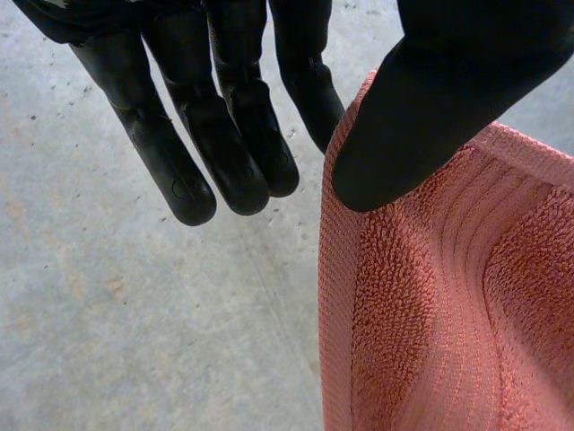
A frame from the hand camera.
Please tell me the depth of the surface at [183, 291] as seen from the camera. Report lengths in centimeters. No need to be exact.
64 cm
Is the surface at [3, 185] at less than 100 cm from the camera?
Yes
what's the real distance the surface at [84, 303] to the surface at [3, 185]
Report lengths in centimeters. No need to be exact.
24 cm
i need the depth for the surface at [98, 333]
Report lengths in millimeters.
587 mm
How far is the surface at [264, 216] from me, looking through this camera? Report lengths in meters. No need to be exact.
0.71 m
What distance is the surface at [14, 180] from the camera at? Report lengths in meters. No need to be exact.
0.60 m
